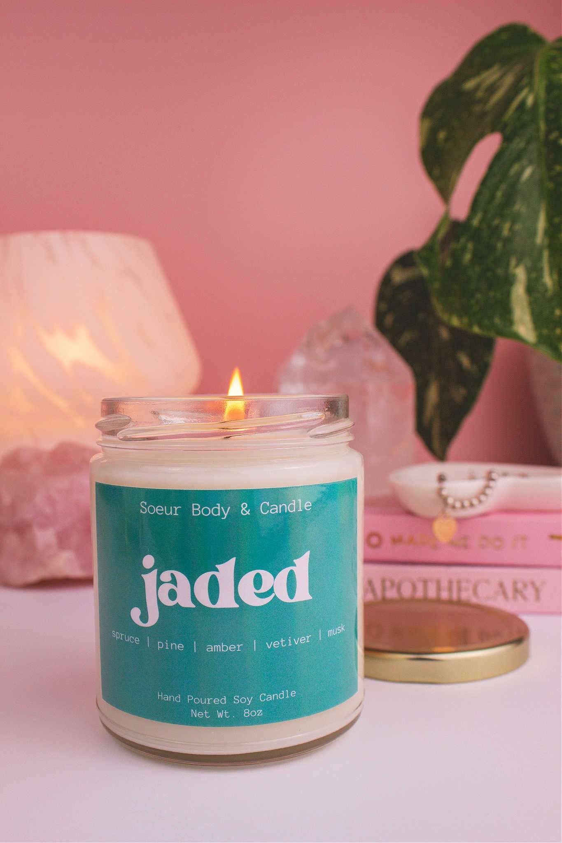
Q: the lit candle, width
a: 67 mm
b: 36 mm
A: a
Q: Would the clear quartz crystal point go between two walls 100 mm apart?
a: No
b: Yes
A: b
Q: Please tell me how long the jar rim at (222,419) is.
a: 42 mm
b: 65 mm
A: b
